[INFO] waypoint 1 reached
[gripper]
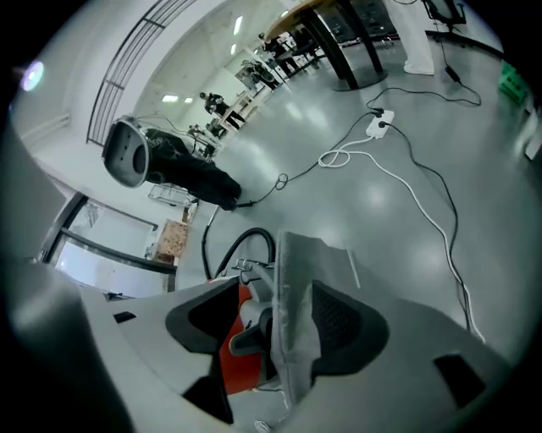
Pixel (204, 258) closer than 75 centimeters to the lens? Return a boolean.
false
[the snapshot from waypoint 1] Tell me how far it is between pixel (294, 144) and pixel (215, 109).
It's about 321.2 centimeters.
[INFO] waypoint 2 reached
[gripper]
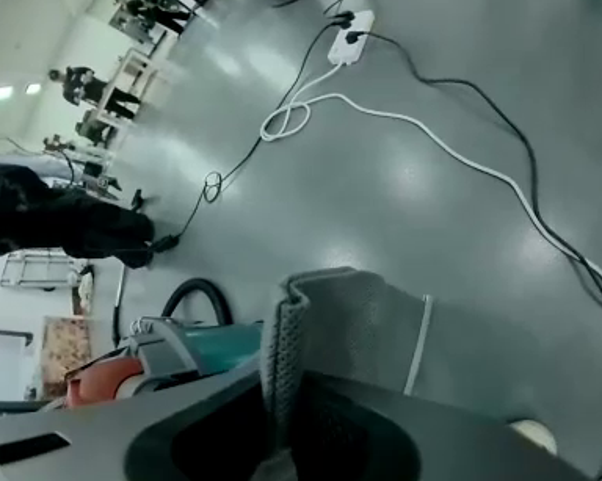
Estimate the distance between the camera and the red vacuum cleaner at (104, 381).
I'd estimate 15.6 centimeters.
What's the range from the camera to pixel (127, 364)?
I'd estimate 17.8 centimeters.
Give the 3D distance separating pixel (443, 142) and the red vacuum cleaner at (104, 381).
Around 62.5 centimeters.
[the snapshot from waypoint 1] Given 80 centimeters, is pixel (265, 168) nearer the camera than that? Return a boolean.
false
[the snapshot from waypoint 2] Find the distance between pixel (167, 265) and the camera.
Looks like 92.8 centimeters.
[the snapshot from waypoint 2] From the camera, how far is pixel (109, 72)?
413.2 centimeters or so.
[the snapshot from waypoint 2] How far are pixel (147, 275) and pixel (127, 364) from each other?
About 104.4 centimeters.
